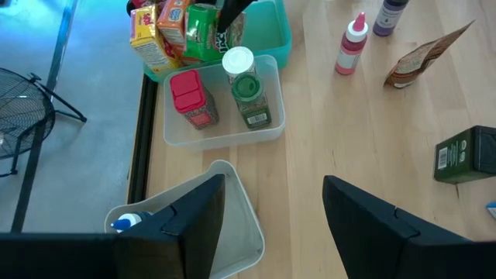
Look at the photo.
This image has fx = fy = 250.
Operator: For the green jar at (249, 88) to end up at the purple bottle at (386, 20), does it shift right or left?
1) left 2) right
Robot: 2)
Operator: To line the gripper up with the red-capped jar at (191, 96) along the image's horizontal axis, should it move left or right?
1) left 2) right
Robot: 1)
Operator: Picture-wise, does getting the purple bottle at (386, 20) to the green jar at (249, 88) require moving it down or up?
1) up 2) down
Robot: 2)
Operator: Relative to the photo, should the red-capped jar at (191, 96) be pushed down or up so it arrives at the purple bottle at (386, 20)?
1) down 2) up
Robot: 2)
